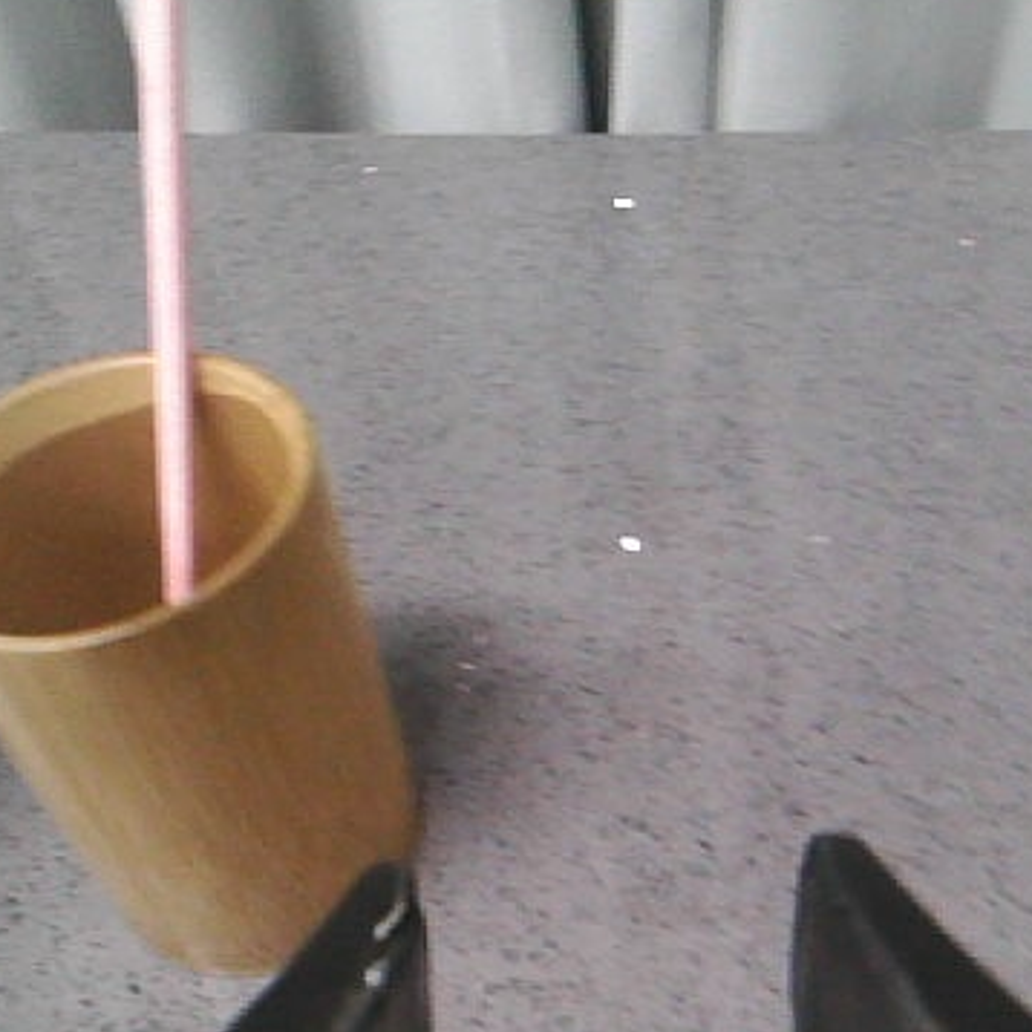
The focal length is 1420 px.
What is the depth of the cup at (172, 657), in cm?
27.5
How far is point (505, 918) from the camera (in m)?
0.350
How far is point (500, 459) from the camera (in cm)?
46.3
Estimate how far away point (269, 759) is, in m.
0.286
